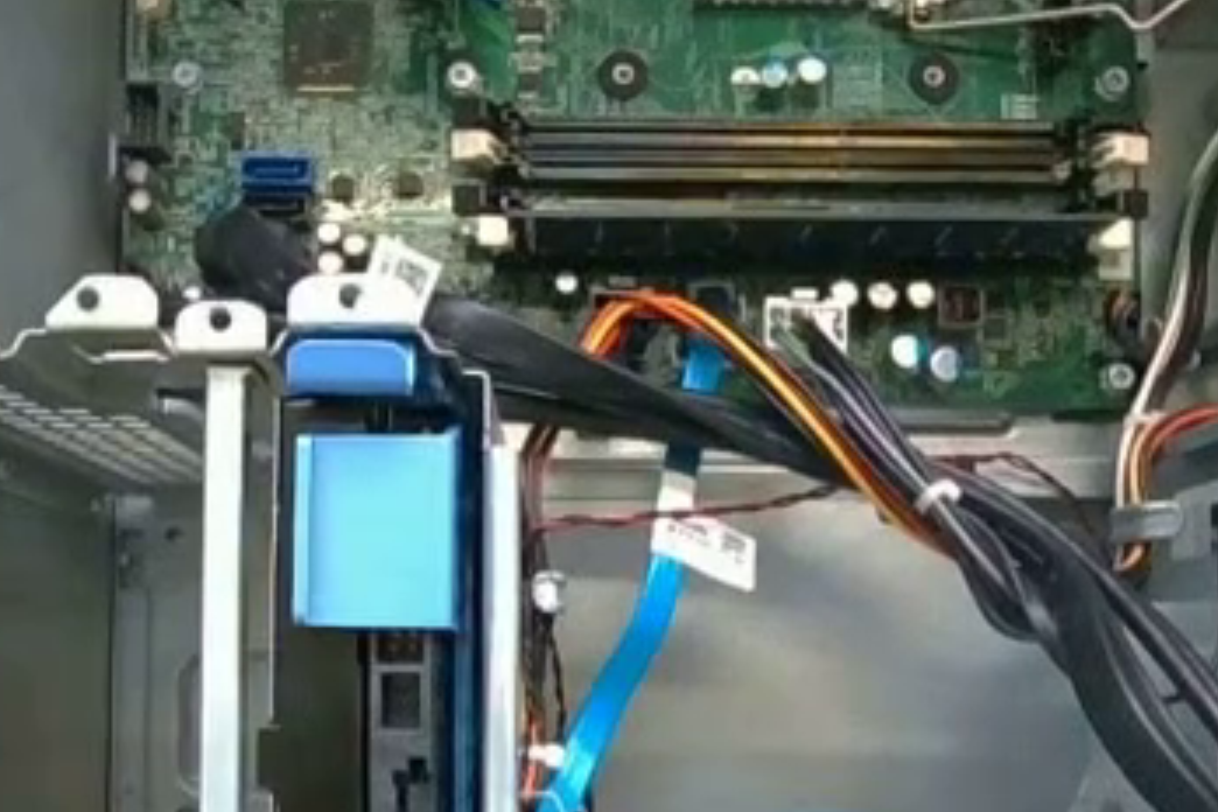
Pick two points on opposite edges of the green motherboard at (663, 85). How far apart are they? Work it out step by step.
Real size ≈ 24.0 cm
Endpoints: (131, 85), (1139, 85)
Size in the image = 1139 − 131 = 1008 px
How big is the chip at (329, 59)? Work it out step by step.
Real size ≈ 2.2 cm
Endpoints: (329, 1), (329, 92)
Size in the image = 92 − 1 = 91 px
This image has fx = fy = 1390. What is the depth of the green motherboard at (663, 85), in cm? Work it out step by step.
Distance from the camera = focal length × real size ÷ size in the image = 1390 × 24.0 ÷ 1008 = 33.1 cm
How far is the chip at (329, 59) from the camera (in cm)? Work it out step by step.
Distance from the camera = focal length × real size ÷ size in the image = 1390 × 2.2 ÷ 91 = 33.6 cm
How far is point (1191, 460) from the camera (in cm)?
29.8
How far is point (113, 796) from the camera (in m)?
0.34
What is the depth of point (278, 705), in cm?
19.1
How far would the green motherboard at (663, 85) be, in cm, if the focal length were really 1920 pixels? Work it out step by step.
Distance from the camera = focal length × real size ÷ size in the image = 1920 × 24.0 ÷ 1008 = 45.7 cm
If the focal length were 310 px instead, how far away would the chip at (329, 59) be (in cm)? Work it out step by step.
Distance from the camera = focal length × real size ÷ size in the image = 310 × 2.2 ÷ 91 = 7.5 cm
